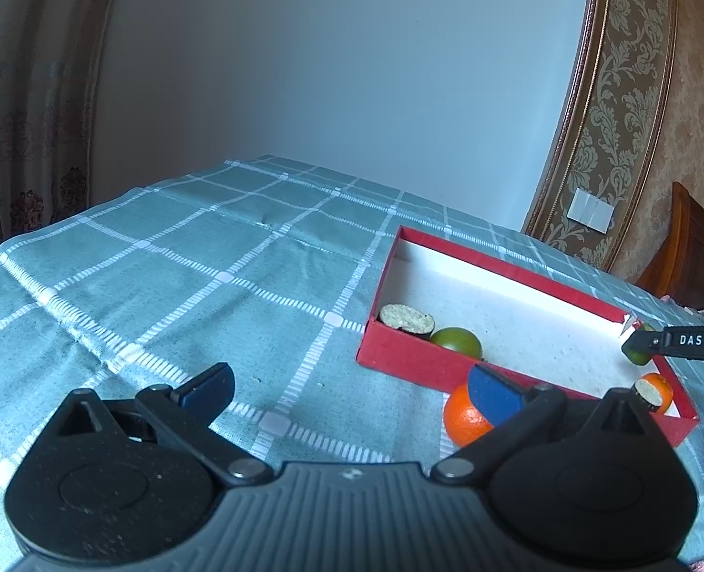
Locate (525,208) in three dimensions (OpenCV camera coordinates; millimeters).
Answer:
(462, -204, 847)

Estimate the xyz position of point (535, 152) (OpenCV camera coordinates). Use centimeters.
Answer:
(49.0, -35.4, 80.5)

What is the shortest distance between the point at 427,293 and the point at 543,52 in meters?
0.834

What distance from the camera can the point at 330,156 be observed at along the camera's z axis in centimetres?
83.5

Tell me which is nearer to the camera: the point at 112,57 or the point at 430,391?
the point at 430,391

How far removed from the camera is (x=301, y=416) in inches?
6.70

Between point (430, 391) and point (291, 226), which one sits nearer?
point (430, 391)

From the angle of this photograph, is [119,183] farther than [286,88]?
Yes

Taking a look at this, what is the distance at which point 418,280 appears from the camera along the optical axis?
1.093 feet

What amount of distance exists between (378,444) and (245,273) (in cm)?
17.1

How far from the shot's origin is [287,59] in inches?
28.22

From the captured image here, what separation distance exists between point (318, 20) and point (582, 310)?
0.815 metres

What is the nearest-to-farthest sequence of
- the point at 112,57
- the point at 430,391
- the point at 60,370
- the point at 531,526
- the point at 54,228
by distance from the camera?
the point at 531,526 < the point at 60,370 < the point at 430,391 < the point at 54,228 < the point at 112,57

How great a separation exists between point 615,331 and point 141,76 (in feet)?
3.659

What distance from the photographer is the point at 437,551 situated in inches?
1.59

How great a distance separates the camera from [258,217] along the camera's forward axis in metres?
0.372

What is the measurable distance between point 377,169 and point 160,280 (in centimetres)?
71.2

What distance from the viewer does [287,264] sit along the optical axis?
0.997ft

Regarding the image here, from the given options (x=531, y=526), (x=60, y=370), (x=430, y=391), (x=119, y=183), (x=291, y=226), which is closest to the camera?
(x=531, y=526)

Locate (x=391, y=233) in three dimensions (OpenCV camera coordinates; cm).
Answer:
(5.0, -6.7, 44.7)

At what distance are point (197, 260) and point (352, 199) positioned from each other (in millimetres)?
314

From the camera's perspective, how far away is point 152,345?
0.177 metres

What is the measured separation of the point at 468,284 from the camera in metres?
0.352
